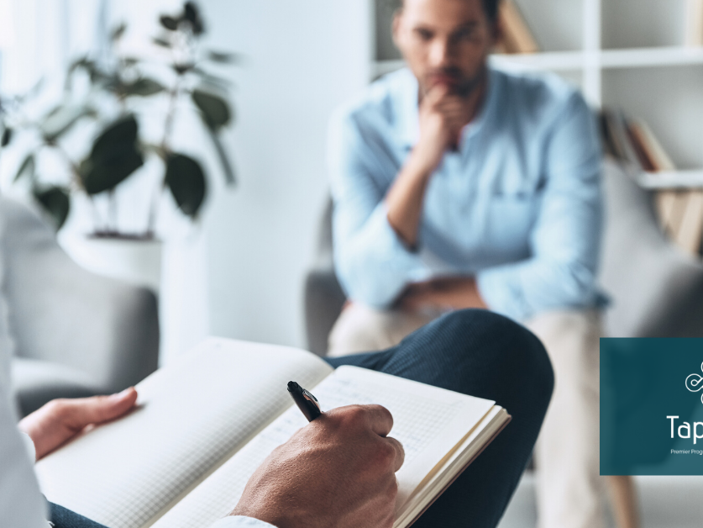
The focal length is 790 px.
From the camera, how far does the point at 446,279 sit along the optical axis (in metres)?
1.57

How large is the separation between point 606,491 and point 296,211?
1.64m

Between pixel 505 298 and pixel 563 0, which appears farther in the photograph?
pixel 563 0

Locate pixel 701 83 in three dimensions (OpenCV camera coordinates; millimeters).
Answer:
(1102, -567, 2515)

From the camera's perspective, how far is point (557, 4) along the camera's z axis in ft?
8.38

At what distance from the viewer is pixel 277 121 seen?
271 centimetres

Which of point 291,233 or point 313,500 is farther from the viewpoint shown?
point 291,233

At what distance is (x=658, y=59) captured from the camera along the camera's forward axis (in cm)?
239

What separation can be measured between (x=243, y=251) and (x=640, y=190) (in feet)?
4.60

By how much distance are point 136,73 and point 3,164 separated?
45cm

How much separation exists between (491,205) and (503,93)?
0.26m

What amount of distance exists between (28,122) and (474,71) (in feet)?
3.56

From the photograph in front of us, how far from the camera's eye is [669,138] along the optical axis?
8.38 feet

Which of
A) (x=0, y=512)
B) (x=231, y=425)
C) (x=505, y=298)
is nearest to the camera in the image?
(x=0, y=512)

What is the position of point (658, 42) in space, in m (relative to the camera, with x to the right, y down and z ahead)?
(0.97, -0.70, 2.53)

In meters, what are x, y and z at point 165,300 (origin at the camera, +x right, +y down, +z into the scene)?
(-0.64, 0.13, 2.70)

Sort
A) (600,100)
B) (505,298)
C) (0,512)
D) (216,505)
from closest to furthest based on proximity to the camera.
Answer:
(0,512) < (216,505) < (505,298) < (600,100)

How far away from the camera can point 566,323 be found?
1.42 meters

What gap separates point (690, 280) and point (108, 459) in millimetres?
1304

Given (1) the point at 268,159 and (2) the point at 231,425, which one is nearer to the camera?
(2) the point at 231,425

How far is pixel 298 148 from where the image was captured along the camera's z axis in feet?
8.85

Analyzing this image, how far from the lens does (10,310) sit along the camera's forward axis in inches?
59.9

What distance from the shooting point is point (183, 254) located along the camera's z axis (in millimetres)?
2749
